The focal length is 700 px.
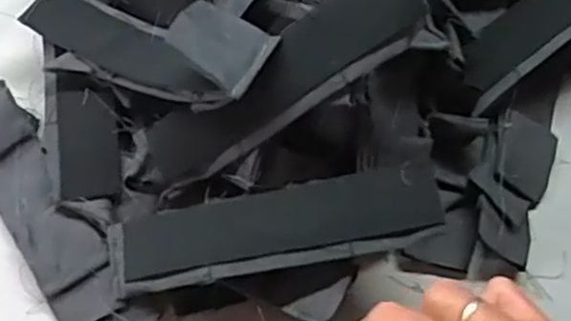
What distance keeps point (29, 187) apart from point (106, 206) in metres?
0.06

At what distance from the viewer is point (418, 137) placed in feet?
1.40

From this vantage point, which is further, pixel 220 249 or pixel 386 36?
pixel 220 249

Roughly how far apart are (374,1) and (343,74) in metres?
0.04

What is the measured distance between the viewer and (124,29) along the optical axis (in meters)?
0.45

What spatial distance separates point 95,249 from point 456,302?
0.25 metres

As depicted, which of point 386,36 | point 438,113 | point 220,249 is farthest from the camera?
point 438,113

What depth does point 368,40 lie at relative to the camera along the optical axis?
36.3 cm

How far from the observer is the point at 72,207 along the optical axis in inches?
16.95

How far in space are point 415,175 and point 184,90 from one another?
0.459ft

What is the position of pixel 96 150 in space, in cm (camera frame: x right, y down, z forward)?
(-12.1, -0.7, 44.3)

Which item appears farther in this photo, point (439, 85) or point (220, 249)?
point (439, 85)

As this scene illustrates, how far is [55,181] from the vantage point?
436mm

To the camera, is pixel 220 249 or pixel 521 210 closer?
pixel 220 249

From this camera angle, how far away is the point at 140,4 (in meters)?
0.47

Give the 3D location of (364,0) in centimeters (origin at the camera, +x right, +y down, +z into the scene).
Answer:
(4.1, -8.3, 36.2)

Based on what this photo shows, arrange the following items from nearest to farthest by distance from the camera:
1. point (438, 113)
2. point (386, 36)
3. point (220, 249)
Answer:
point (386, 36) → point (220, 249) → point (438, 113)

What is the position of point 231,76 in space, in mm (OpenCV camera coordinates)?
(-29, -45, 370)

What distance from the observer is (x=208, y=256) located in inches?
15.70

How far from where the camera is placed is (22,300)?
1.384 ft

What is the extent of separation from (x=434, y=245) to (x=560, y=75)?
0.15 metres

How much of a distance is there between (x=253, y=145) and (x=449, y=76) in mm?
135

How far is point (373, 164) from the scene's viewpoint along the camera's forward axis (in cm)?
40.4
